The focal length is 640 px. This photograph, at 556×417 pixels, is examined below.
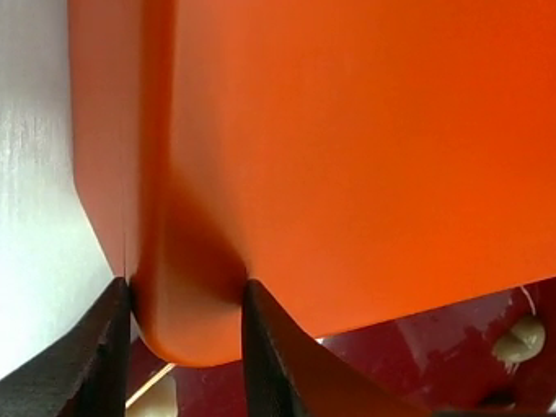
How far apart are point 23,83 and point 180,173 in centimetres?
6.5

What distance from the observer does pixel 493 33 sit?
0.14m

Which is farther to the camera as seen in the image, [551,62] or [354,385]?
[551,62]

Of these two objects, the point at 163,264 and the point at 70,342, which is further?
the point at 163,264

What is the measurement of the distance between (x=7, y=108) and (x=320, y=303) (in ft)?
0.31

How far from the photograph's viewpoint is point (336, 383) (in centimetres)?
8.9

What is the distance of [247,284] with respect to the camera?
141 mm

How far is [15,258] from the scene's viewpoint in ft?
0.61

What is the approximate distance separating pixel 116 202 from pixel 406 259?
0.249 feet

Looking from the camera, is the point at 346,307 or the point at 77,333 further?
the point at 346,307

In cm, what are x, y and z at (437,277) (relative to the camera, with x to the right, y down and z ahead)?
(4.3, 1.9, 18.0)

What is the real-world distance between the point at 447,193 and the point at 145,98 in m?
0.08

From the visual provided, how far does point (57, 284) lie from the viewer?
200 mm

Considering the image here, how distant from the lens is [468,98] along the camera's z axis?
0.472ft

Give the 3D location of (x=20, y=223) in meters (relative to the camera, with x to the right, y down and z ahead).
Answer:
(-0.075, 0.005, 0.180)

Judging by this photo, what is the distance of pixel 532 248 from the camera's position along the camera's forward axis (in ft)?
0.64

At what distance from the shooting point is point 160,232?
126 millimetres

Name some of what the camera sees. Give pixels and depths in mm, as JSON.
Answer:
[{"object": "box", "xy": [393, 69], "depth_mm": 128}, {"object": "plate", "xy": [442, 362], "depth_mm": 349}]
